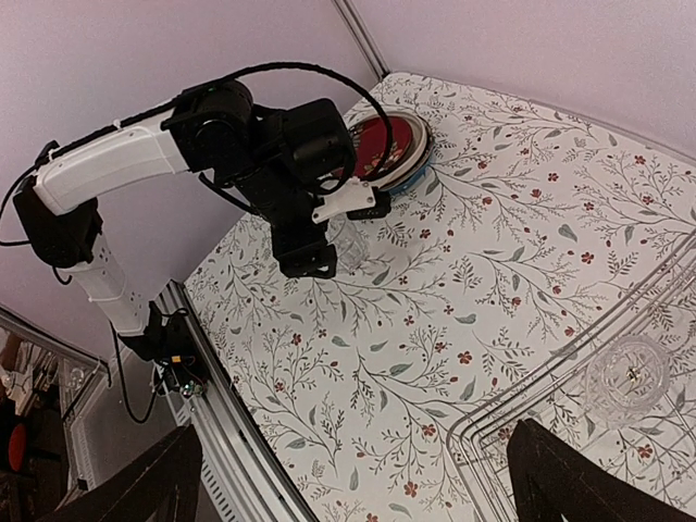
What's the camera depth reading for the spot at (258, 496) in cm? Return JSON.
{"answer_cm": 43.8}
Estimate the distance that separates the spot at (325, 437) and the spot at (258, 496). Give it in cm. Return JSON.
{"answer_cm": 14.0}
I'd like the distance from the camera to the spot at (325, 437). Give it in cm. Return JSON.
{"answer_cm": 44.6}
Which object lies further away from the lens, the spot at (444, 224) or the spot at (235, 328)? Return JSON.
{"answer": "spot at (235, 328)"}
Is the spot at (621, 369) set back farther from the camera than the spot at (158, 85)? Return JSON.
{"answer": false}
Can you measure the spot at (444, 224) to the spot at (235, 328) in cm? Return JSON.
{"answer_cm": 39.1}
